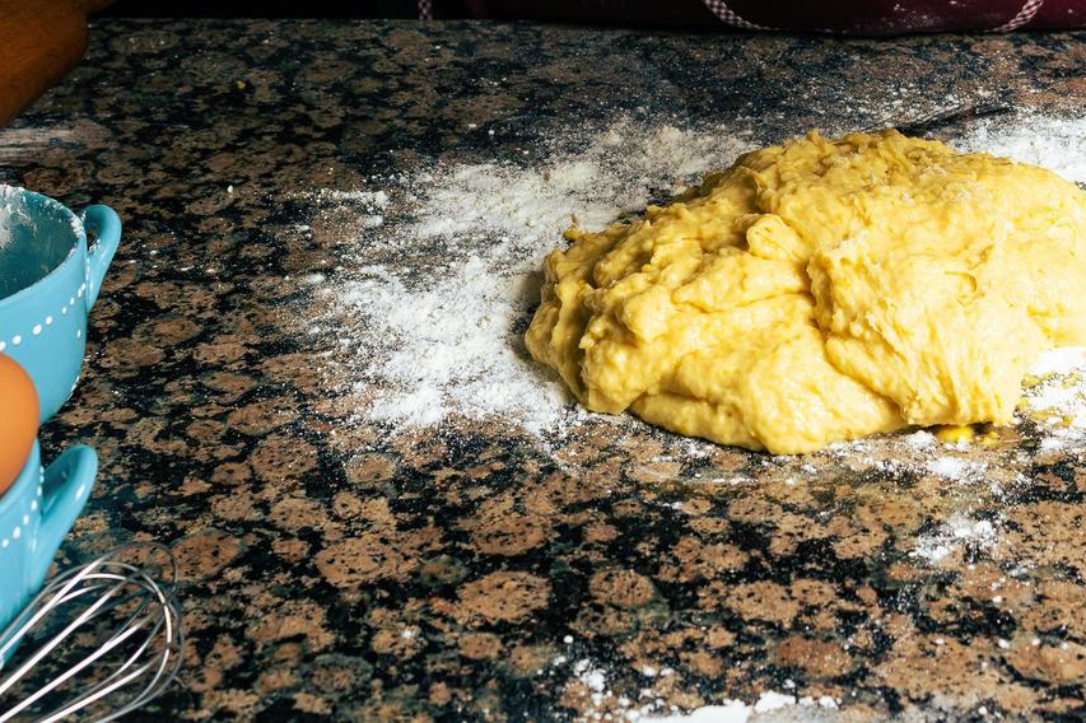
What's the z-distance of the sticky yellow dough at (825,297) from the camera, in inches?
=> It's roughly 35.6 in from the lens.
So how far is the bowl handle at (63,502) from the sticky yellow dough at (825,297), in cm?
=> Looks like 29.1 cm.
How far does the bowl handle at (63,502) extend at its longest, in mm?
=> I'd guess 48 mm.
